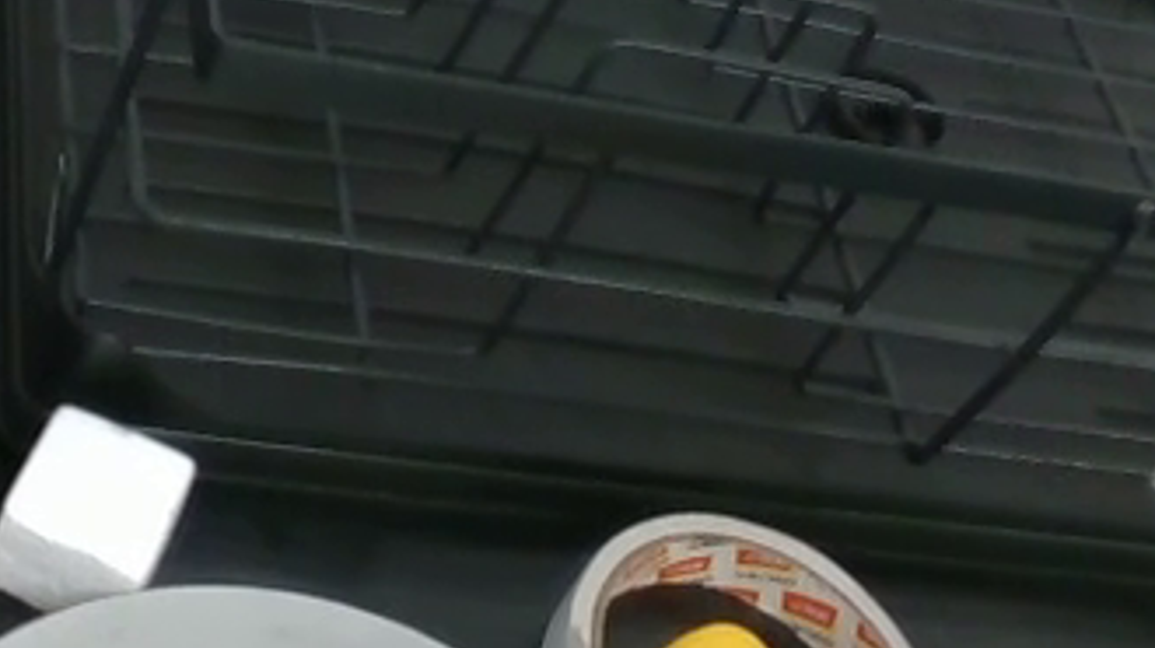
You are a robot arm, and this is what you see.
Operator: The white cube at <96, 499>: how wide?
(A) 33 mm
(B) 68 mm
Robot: (A)
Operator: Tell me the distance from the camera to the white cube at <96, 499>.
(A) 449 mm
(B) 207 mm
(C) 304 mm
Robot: (A)
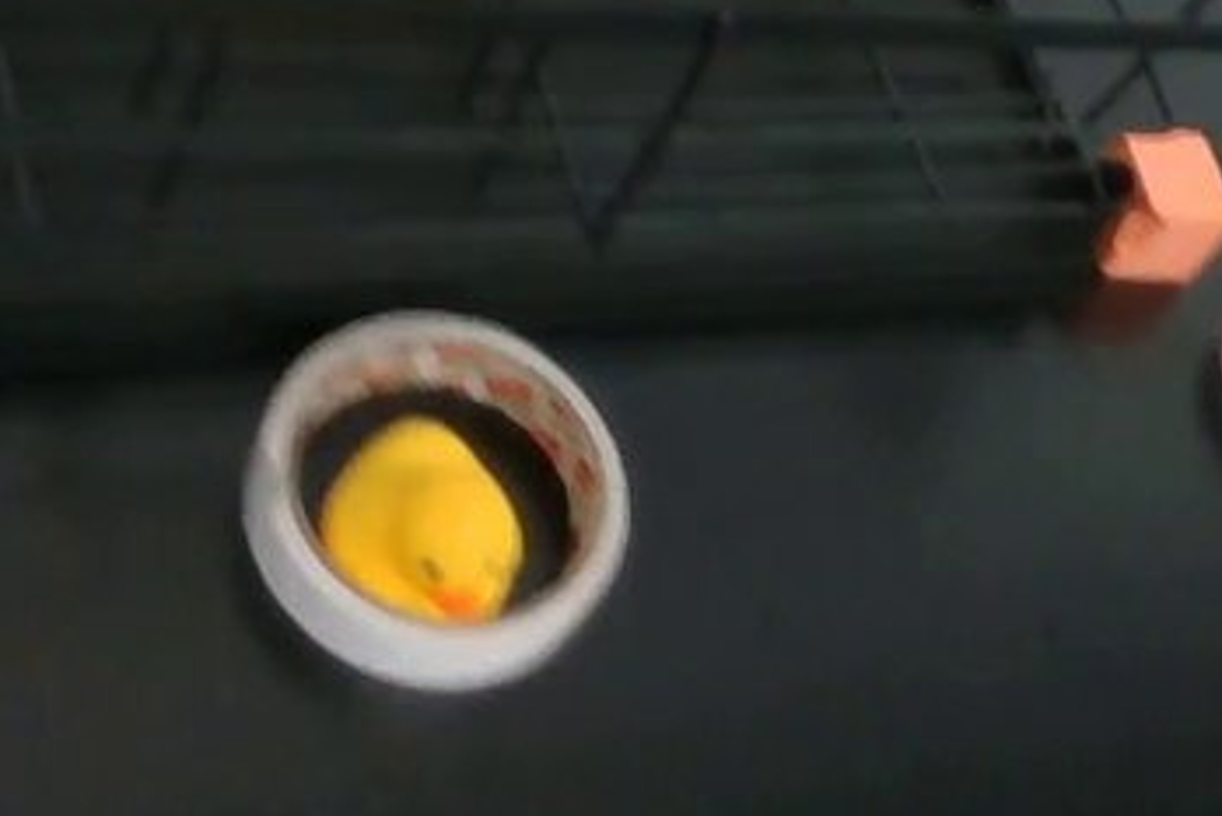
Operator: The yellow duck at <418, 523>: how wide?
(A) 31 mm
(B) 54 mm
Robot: (B)
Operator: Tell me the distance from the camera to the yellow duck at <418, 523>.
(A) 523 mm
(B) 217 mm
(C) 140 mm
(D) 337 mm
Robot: (A)
